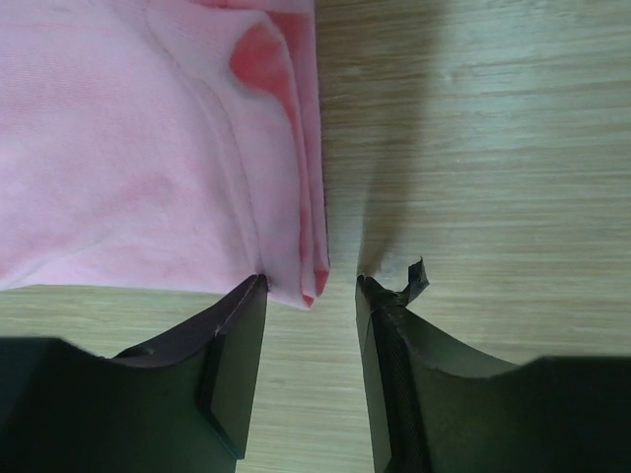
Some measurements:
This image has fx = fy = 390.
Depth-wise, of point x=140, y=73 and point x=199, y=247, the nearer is point x=140, y=73.
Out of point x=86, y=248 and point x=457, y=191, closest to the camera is point x=457, y=191.
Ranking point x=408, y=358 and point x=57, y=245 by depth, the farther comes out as point x=57, y=245.
